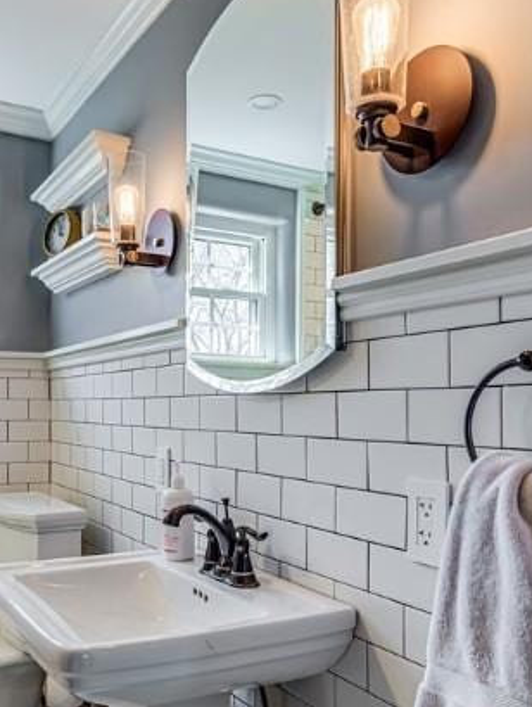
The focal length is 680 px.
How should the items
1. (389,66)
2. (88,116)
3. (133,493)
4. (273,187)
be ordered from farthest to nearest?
1. (88,116)
2. (133,493)
3. (273,187)
4. (389,66)

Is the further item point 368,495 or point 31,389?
point 31,389

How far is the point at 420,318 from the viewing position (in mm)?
1121

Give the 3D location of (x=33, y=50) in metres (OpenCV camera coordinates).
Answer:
(-0.80, -1.02, 2.33)

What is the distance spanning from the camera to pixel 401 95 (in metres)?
1.10

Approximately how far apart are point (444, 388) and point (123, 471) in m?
1.31

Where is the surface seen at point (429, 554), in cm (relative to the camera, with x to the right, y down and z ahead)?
(25, 32, 108)

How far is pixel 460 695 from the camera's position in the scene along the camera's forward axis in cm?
84

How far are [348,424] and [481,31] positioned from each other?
0.64 m

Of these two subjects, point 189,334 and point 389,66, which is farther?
point 189,334

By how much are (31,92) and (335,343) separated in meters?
1.97

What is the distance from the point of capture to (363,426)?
1.22 m

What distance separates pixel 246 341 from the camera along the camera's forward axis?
1.51 meters

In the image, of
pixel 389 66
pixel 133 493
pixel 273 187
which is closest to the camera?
pixel 389 66

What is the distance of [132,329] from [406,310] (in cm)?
119

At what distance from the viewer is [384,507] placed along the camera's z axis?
3.85 ft

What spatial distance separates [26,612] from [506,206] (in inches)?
39.3

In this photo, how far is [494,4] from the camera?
3.48ft

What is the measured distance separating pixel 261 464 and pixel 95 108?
5.19 ft

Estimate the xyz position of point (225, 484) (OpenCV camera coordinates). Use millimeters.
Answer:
(-99, 313, 1594)

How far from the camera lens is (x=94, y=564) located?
150 centimetres

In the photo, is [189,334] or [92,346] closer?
[189,334]

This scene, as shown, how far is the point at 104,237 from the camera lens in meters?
2.07
